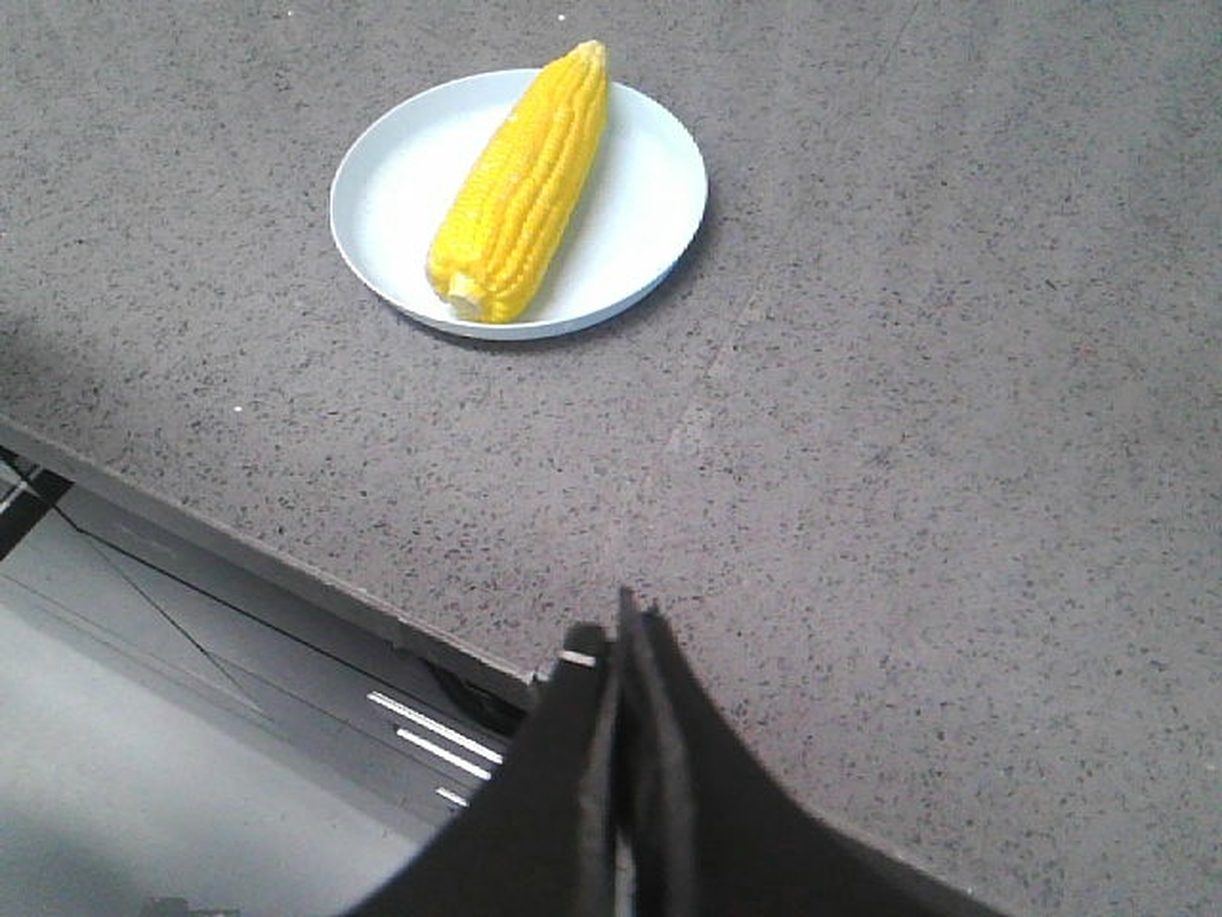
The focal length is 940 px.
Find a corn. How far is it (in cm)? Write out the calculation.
Pixel: (503, 228)
Opposite edges: (482, 155), (575, 201)
Size in the image = sqrt((575 - 482)^2 + (201 - 155)^2) = 104 px
Real size ≈ 4.6 cm
Depth = focal length * real size / size in the image = 940 * 4.6 / 104 = 41.6 cm
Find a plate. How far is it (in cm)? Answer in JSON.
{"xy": [396, 182], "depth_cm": 48.4}
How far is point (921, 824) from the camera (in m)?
0.31
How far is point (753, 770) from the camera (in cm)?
8.0
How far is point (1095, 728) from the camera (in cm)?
32.5
